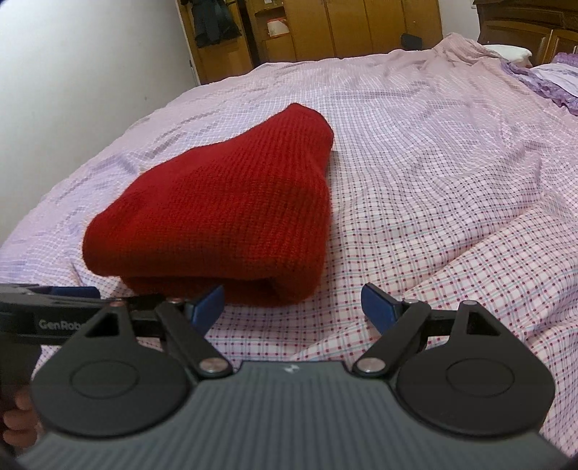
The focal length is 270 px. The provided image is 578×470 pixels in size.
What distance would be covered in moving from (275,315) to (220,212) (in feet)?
0.25

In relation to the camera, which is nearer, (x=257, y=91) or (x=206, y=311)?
(x=206, y=311)

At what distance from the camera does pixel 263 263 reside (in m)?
0.15

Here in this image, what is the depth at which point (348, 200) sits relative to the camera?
24.8 centimetres

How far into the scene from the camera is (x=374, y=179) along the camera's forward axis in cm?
26.7

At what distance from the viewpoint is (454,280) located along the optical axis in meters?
0.15

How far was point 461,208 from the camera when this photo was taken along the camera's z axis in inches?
7.83

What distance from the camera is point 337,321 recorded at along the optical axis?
159 millimetres

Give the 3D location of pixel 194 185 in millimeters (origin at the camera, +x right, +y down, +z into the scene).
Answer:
(-72, -30, 183)

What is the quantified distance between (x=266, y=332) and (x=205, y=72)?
3.97 metres

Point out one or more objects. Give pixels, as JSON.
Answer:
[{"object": "white wall", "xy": [72, 72]}]

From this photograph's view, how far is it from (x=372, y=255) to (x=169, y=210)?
0.15 meters

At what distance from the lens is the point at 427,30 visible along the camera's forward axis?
6.370 feet

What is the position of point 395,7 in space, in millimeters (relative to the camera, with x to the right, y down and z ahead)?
(989, -2175, 1864)

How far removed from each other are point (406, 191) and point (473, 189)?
0.222 feet

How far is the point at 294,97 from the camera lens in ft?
2.15

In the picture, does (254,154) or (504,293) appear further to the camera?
(254,154)

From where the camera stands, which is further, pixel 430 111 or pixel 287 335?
pixel 430 111
